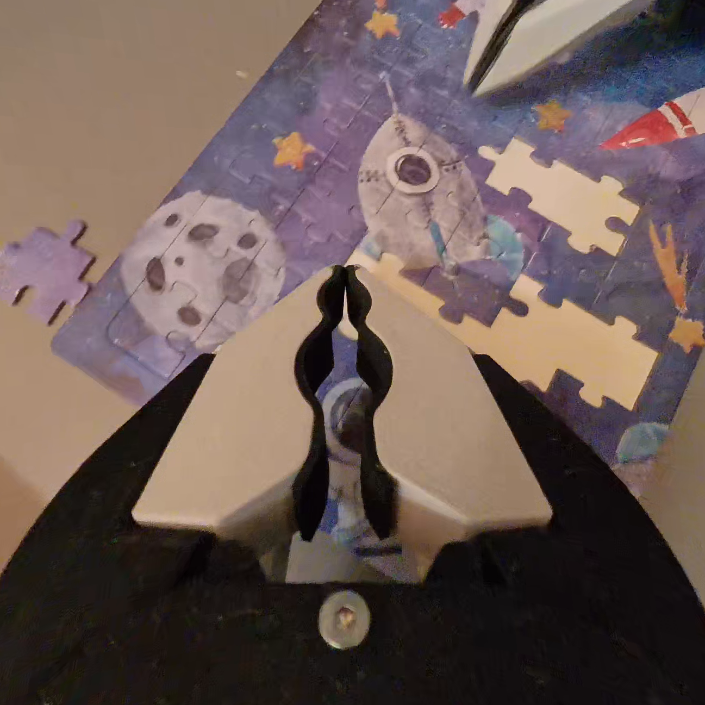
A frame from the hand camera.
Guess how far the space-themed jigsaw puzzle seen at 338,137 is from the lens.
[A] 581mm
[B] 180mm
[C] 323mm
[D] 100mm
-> B
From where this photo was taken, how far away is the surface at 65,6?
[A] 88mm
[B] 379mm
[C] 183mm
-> C
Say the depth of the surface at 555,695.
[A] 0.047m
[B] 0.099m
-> A
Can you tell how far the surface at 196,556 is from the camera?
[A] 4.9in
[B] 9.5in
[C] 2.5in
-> C
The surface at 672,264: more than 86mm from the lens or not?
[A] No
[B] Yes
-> B
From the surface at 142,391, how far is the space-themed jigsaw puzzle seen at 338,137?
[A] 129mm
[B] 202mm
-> A
